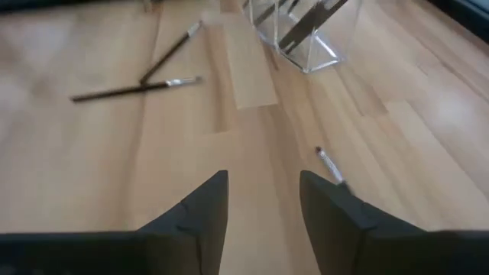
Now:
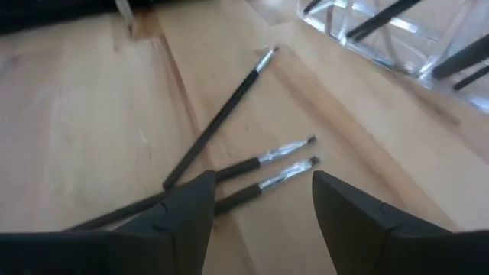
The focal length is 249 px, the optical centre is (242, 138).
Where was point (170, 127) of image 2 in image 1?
[141, 56]
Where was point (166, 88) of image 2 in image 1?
[148, 39]
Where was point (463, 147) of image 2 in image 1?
[269, 80]
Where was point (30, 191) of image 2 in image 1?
[76, 71]
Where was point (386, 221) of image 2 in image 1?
on the gripper
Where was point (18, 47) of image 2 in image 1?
[88, 13]
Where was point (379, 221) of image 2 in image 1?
on the gripper
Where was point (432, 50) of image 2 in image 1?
[283, 32]
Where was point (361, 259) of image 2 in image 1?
on the gripper
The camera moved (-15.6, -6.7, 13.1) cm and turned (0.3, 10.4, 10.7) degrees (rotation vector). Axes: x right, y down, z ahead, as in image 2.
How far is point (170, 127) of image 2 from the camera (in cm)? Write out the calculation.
In image 1: (141, 56)
Lens distortion: small
Without the rotation = (141, 56) rotated by (-0.3, -10.4, -10.7) degrees = (68, 76)
Shift in x = 68 - 170 = -102 px
Pixels from centre = 68 - 242 = -174 px
Depth = (focal length * move right - pixels from centre * move ahead) / shift = (249 * (-15.6) - (-174) * 13.1) / (-102) = (-3884.4 - (-2279.4)) / (-102) = -1605 / (-102) = 15.7 cm
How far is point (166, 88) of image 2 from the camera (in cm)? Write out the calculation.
In image 1: (148, 39)
Lens distortion: small
Without the rotation = (148, 39) rotated by (-0.3, -10.4, -10.7) degrees = (73, 56)
Shift in x = 73 - 166 = -93 px
Pixels from centre = 73 - 242 = -169 px
Depth = (focal length * move right - pixels from centre * move ahead) / shift = (249 * (-15.6) - (-169) * 13.1) / (-93) = (-3884.4 - (-2213.9)) / (-93) = -1670.5 / (-93) = 18.0 cm
